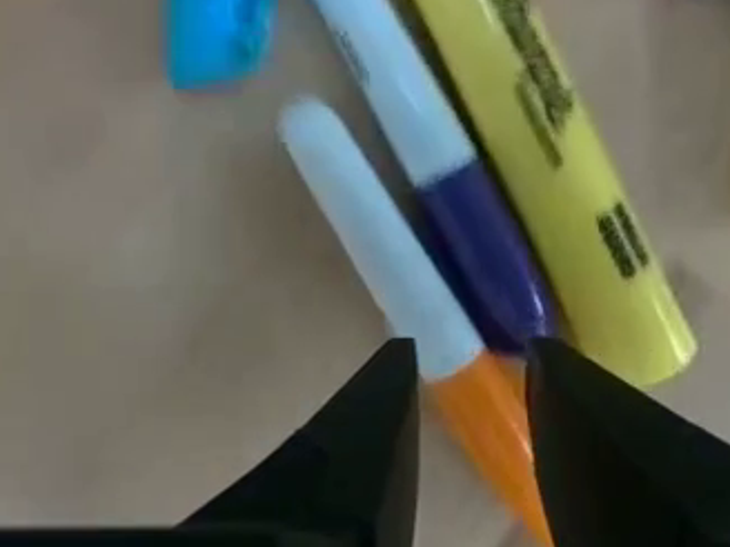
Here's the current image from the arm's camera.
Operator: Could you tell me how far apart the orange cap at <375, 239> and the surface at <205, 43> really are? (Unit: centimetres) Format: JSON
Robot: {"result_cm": 4.0}
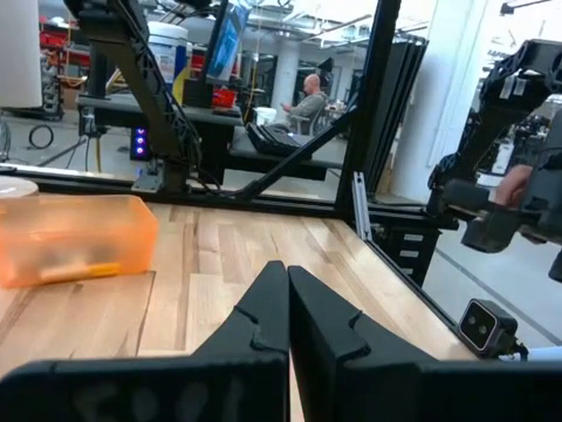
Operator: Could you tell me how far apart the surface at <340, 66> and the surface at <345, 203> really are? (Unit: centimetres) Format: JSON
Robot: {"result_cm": 346.3}
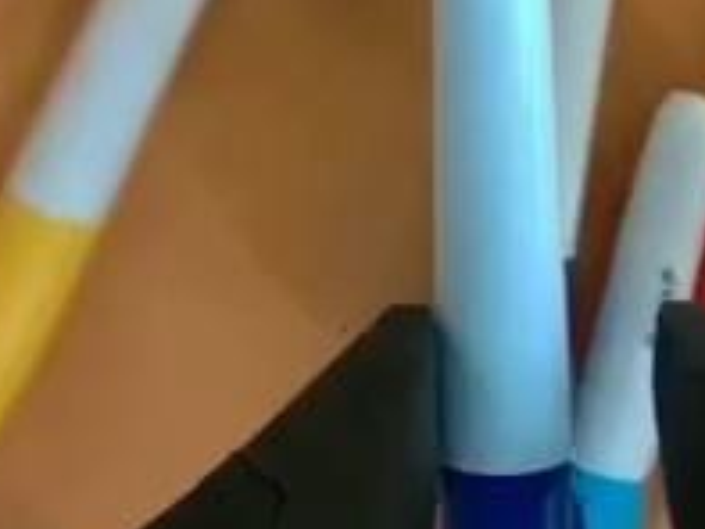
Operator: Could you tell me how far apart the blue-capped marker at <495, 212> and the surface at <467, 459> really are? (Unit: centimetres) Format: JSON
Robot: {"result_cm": 2.0}
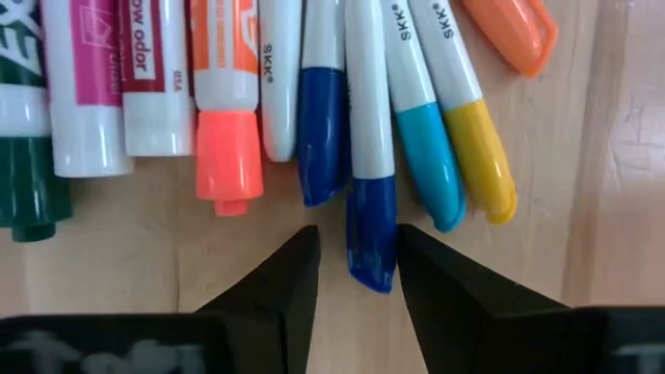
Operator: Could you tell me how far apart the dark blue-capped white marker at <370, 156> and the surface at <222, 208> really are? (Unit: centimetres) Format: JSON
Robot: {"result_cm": 4.3}
